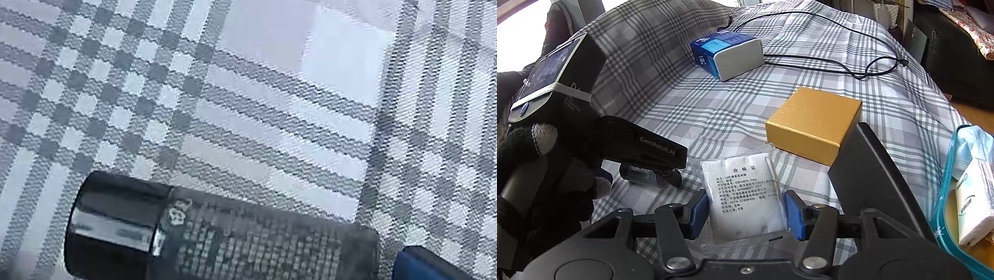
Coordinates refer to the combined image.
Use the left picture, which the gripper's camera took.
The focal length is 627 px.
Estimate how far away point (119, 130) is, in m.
0.169
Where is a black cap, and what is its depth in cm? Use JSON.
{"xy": [115, 231], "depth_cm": 13.8}
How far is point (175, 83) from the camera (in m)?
0.174
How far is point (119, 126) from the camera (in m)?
0.170
